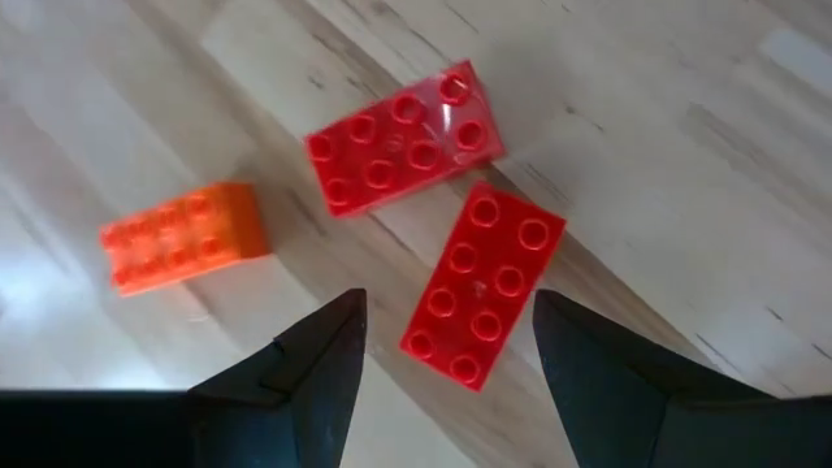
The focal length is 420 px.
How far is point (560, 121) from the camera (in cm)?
14.6
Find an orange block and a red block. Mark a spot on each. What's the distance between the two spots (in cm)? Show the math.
Orange block: pixel (198, 234), depth ≈ 16.4 cm
Red block: pixel (411, 141), depth ≈ 13.9 cm
Gap in the image plane ≈ 8.9 cm
Depth gap = 16.4 - 13.9 = 2.5 cm
Distance = √(gap in the image plane² + depth gap²) = √(8.9² + 2.5²) = 9.2 cm
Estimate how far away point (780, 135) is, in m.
0.130
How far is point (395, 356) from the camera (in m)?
0.169
